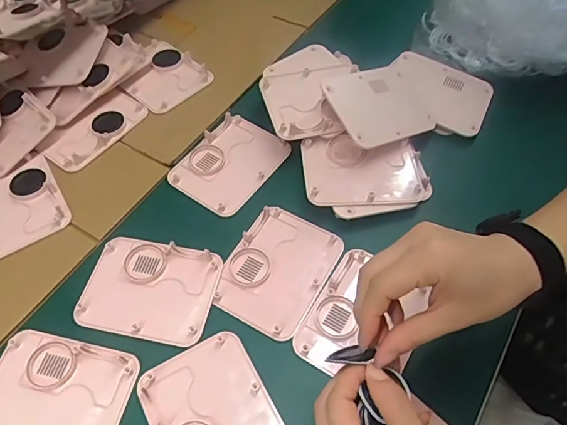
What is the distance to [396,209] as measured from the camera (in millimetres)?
490

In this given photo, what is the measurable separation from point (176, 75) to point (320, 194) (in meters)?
0.282

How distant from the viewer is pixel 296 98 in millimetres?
538

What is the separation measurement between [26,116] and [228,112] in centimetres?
23.9

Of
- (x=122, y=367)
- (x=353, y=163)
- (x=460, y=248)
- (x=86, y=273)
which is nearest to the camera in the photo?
(x=460, y=248)

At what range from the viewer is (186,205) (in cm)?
51.5

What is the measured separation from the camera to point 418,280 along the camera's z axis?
0.285 meters

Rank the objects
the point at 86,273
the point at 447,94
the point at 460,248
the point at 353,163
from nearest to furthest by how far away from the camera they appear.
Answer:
the point at 460,248, the point at 86,273, the point at 353,163, the point at 447,94

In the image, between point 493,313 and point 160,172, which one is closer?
point 493,313

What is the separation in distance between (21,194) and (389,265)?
0.414 m

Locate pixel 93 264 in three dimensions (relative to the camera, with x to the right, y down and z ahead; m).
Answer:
(-0.193, 0.053, 0.472)

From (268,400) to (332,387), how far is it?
0.117 meters

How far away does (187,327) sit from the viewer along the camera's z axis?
428 millimetres

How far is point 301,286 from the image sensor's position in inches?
17.94

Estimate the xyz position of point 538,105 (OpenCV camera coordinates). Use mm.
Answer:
(347, -146, 630)

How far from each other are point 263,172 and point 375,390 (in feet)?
0.979

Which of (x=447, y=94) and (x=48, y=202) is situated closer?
(x=48, y=202)

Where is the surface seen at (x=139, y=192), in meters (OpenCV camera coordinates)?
(-0.162, -0.022, 0.523)

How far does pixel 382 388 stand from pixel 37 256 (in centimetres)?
37.0

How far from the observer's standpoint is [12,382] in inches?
15.94

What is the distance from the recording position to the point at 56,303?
45.1 cm

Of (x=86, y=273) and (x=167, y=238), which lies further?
(x=167, y=238)

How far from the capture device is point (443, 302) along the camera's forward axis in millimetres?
295
